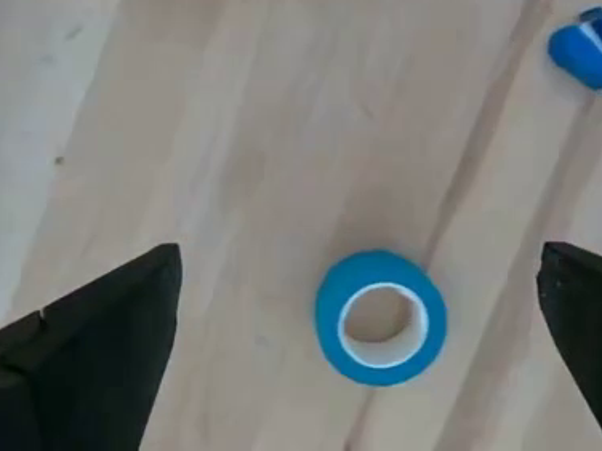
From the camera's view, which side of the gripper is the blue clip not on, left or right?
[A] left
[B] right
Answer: [A] left
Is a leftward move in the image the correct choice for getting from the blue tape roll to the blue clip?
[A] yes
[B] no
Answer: [B] no
